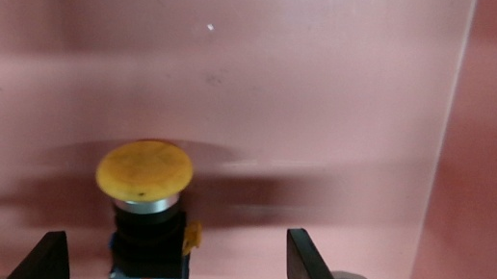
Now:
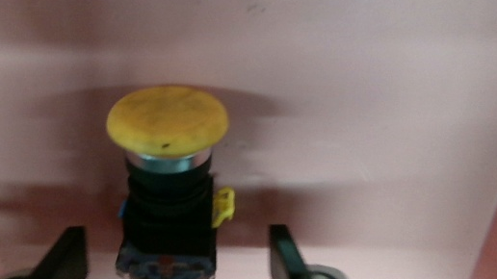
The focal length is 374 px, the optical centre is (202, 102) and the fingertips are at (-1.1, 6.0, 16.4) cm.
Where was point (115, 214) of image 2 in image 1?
[105, 244]
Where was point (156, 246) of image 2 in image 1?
[138, 272]
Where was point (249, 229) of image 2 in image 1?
[213, 256]
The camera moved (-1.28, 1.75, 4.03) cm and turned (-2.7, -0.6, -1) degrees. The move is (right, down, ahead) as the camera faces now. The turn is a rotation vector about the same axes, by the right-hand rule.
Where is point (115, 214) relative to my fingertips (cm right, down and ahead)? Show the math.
Same point in image 1: (105, 244)
Lens distortion: small
Corrected for the turn = (105, 244) rotated by (2.7, 0.6, 1) degrees = (108, 222)
Parallax in y = 222 - 214 = 8 px, too small to triangulate
Depth by eye ~ 15.9 cm
Right of the camera = (x - centre x) * depth / focal length = (115 - 202) * 15.9 / 374 = -3.7 cm
Down from the camera = (y - centre y) * depth / focal length = (214 - 102) * 15.9 / 374 = 4.8 cm
From the fingertips = (right, down, depth) - fingertips = (-3.7, 4.8, 15.9) - (-1.1, 6.0, 16.4) = (-2.6, -1.2, -0.5) cm
If I closed now, would that point be between the fingertips? maybe
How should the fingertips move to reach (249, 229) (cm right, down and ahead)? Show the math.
Same point in image 1: (213, 256)
Lens distortion: small
Corrected for the turn = (213, 256) rotated by (2.7, 0.6, 1) degrees = (214, 236)
Parallax in x = 214 - 249 = -35 px
Pixels from centre = 214 - 202 = 12 px
Depth = (focal length * move right - pixels from centre * move ahead) / parallax = (374 * (-1.28) - 12 * 4.03) / (-35) = (-478.72 - 48.36) / (-35) = -527.08 / (-35) = 15.1 cm
Right of the camera = (x - centre x) * depth / focal length = (249 - 202) * 15.1 / 374 = 1.9 cm
Down from the camera = (y - centre y) * depth / focal length = (229 - 102) * 15.1 / 374 = 5.1 cm
From the fingertips = (right, down, depth) - fingertips = (1.9, 5.1, 15.1) - (-1.1, 6.0, 16.4) = (3.0, -0.9, -1.3) cm
If I closed now, would that point be between the fingertips? maybe
